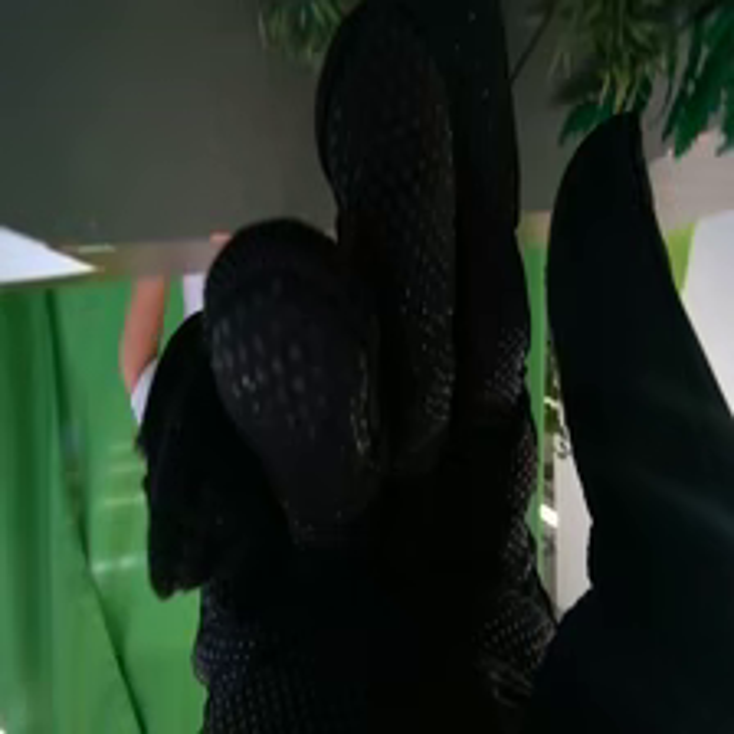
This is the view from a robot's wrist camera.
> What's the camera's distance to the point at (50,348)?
0.966 m
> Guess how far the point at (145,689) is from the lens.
1.020 m
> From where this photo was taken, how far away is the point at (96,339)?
0.993 m
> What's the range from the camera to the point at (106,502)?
1.010 m
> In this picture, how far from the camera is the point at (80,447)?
0.987 m
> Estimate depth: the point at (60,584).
0.975 m
